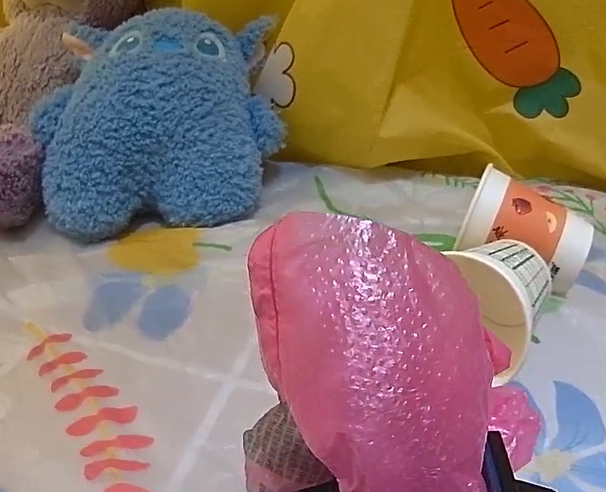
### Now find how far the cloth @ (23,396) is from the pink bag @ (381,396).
0.204 metres

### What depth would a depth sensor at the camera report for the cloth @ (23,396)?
0.210 metres

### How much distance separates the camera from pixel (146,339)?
0.250 metres

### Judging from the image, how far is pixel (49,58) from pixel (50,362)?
0.312 metres

